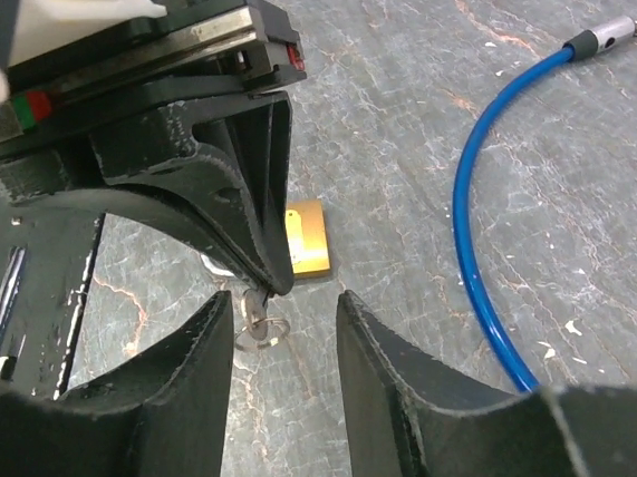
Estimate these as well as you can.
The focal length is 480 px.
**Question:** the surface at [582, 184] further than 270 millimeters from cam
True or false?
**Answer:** true

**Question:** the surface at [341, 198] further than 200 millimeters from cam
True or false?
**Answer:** true

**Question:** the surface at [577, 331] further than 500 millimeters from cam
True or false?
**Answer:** false

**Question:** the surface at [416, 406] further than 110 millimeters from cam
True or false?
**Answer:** false

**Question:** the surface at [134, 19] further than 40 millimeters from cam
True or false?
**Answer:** true

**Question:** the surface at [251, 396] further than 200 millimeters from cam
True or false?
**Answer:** true

